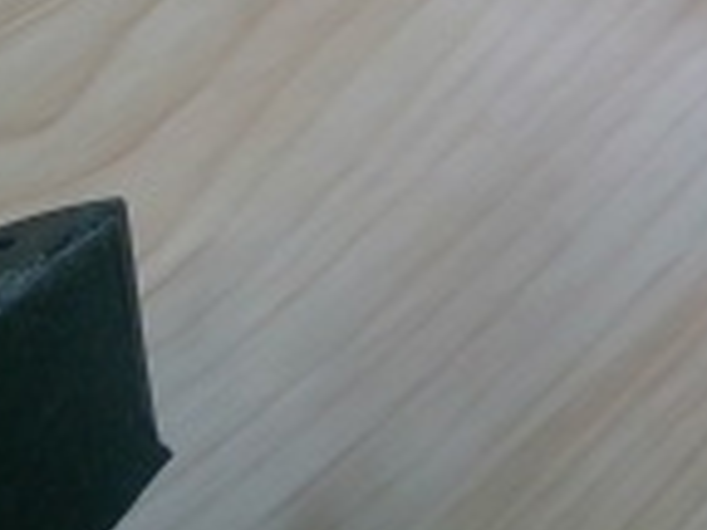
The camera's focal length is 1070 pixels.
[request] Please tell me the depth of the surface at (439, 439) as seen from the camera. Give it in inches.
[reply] Around 5 in
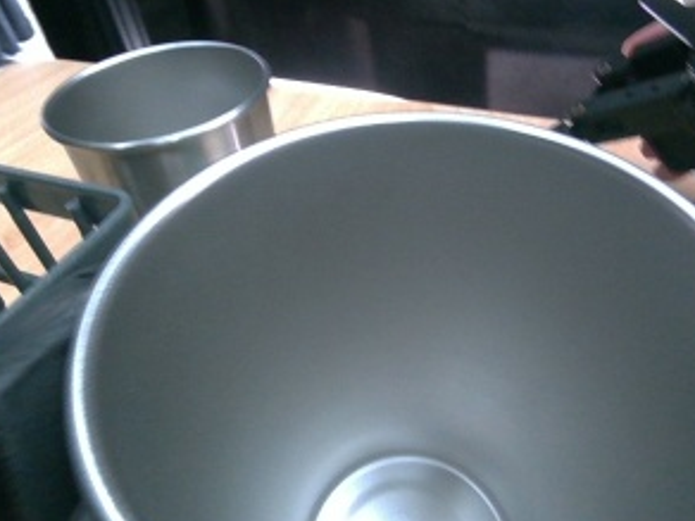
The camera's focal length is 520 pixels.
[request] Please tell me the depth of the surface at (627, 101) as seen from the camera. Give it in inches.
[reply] Around 8 in
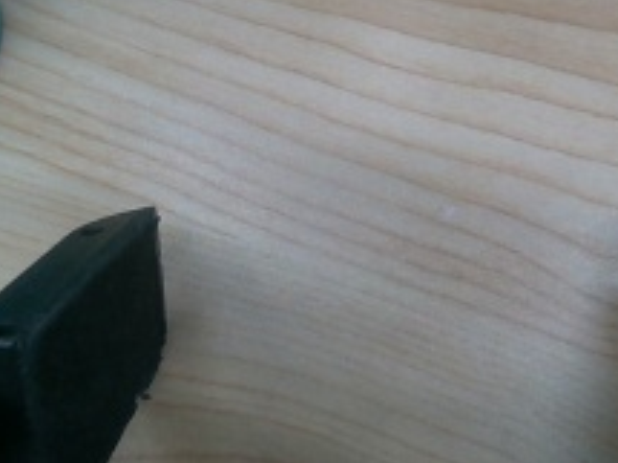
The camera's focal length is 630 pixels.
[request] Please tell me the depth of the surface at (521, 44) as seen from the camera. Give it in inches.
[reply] Around 5 in
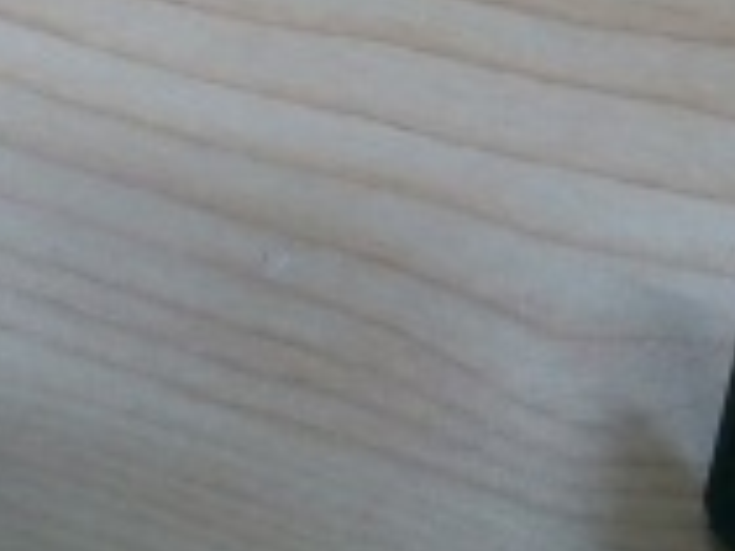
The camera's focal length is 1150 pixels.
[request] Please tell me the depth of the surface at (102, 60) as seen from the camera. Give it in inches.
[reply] Around 5 in
